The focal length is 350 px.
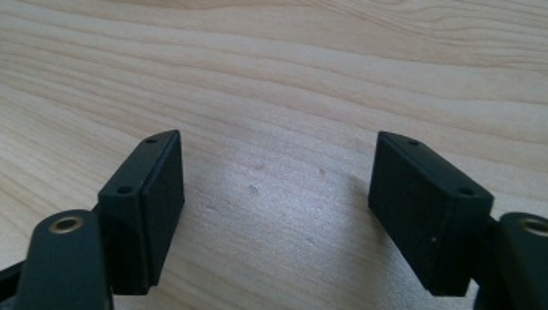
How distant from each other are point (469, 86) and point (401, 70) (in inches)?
0.98

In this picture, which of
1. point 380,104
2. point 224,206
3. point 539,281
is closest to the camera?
point 539,281

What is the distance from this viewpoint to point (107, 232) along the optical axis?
6.5 cm

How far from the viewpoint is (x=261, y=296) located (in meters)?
0.096

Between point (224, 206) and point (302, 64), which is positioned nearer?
point (224, 206)

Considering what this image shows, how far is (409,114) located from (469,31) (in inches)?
2.08

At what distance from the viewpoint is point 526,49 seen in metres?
0.145

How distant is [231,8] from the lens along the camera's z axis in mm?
147

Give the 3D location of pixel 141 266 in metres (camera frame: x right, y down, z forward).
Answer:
(-0.026, 0.022, 0.067)

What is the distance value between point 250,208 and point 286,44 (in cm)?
6.8

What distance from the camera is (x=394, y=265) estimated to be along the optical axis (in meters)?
0.102

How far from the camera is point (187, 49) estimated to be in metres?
0.135

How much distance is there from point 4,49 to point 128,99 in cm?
5.9

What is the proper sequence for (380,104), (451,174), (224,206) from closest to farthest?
(451,174) < (224,206) < (380,104)

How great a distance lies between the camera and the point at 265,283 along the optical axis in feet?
0.320

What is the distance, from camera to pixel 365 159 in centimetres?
11.7

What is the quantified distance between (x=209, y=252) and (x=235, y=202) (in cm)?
1.7

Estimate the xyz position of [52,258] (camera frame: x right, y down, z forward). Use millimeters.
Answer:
(-35, 16, 54)

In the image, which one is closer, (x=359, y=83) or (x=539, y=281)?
(x=539, y=281)

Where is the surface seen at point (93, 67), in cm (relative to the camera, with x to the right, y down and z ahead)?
(-6.9, -3.3, 12.8)

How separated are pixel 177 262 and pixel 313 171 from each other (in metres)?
0.050

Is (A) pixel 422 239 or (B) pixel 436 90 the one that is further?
(B) pixel 436 90

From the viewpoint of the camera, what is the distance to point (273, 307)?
3.74 inches
